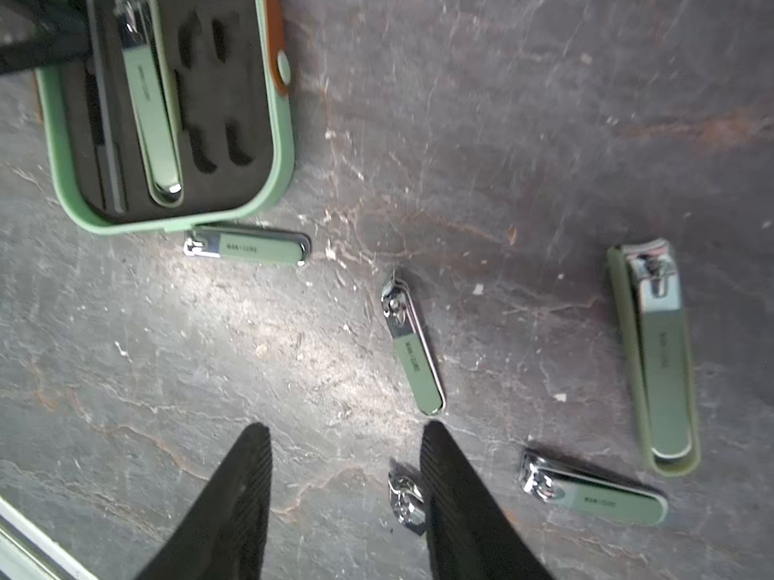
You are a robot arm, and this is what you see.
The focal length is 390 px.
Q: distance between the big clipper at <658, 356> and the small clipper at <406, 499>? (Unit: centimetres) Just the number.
12
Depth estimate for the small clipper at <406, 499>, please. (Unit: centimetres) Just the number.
17
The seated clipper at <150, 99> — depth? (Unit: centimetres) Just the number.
18
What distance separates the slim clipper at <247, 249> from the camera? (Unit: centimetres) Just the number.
18
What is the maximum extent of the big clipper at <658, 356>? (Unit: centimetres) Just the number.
9
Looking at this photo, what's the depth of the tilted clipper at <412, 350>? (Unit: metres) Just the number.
0.17
